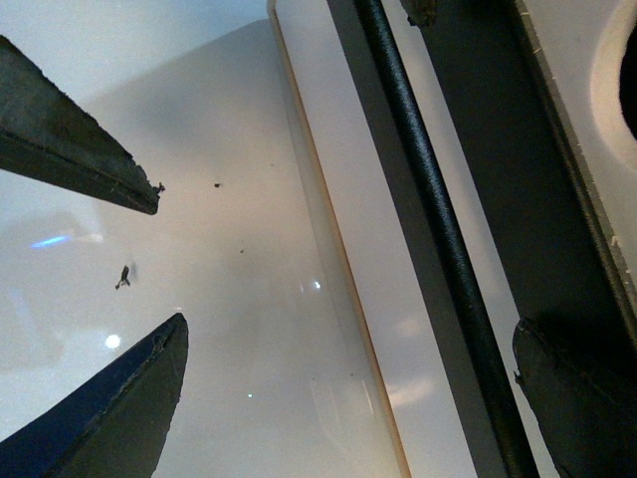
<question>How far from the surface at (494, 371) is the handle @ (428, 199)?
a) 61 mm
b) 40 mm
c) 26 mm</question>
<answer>b</answer>
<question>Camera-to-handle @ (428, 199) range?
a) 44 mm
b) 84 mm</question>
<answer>b</answer>
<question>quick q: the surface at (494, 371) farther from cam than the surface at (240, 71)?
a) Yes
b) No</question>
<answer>b</answer>
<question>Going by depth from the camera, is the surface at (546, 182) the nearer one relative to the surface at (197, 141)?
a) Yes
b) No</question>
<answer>a</answer>
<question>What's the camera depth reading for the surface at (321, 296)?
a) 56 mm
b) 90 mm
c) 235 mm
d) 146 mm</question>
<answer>c</answer>
